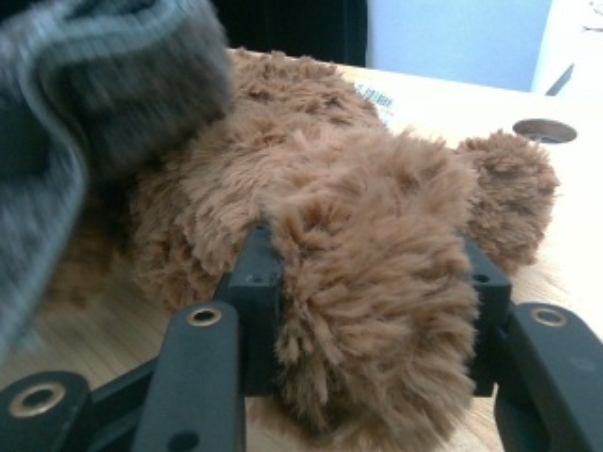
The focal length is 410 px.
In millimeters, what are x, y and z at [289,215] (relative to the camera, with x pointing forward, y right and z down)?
(82, -2, -2)

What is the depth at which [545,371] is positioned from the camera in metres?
0.057

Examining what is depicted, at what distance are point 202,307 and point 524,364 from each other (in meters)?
0.053

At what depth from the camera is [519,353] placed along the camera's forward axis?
0.066 meters

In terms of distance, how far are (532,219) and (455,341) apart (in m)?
0.139

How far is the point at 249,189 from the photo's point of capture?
98 millimetres

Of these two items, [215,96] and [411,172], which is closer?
[411,172]

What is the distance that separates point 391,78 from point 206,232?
0.440 m

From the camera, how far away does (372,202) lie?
3.21 inches

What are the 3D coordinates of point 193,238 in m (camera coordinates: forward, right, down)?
(0.104, -0.027, 0.003)

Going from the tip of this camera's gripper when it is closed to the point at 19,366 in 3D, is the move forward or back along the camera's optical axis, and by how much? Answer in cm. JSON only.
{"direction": "forward", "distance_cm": 8.8}

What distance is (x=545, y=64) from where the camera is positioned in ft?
5.295

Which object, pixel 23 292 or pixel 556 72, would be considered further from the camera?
pixel 556 72

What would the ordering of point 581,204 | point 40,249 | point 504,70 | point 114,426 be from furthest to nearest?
point 504,70, point 581,204, point 40,249, point 114,426

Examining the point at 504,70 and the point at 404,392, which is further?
the point at 504,70

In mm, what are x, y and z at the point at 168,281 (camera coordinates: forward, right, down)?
(122, -39, 16)

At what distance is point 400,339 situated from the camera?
71 mm

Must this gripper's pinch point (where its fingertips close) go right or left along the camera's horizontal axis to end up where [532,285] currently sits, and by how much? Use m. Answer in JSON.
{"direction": "right", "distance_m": 0.107}

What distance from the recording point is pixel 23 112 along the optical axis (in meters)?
0.115

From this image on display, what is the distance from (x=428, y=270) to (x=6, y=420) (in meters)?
0.066

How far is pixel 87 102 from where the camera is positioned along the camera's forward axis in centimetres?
12.3

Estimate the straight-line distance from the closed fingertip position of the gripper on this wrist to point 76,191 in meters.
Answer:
0.084

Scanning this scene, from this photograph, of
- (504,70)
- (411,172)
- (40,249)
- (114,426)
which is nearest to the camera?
(114,426)

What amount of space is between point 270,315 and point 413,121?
0.343m

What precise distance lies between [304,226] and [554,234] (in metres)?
0.214

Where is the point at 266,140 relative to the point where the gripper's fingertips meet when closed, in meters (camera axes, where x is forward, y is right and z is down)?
(0.004, -0.023, -0.031)

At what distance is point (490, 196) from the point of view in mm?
180
